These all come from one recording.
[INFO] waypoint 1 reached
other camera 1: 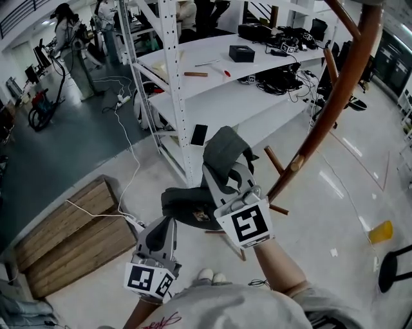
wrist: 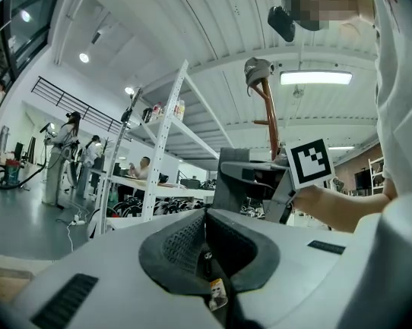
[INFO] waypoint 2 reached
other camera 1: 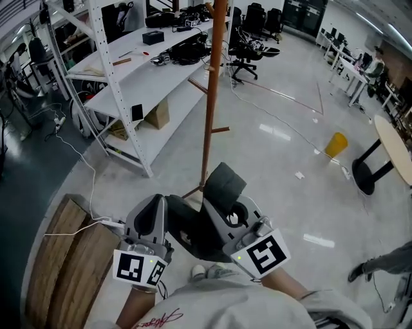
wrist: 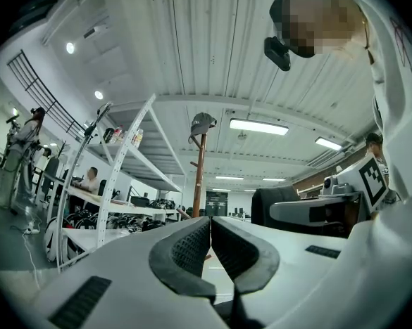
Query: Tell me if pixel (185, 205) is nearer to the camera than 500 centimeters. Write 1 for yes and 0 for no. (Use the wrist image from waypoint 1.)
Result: 1
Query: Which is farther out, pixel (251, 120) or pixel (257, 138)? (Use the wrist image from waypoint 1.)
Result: Pixel (257, 138).
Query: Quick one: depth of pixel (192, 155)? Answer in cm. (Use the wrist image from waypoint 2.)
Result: 345 centimeters.
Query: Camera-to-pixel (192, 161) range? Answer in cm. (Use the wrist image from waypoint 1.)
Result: 177 centimeters.
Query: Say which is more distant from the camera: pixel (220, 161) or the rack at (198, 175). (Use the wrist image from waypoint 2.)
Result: Pixel (220, 161).
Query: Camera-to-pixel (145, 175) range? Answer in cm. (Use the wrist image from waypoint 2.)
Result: 136 centimeters.
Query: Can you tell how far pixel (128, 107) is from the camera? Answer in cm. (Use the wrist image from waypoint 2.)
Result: 82 centimeters.
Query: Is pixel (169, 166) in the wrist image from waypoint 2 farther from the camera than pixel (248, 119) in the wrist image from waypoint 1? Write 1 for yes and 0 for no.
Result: 0
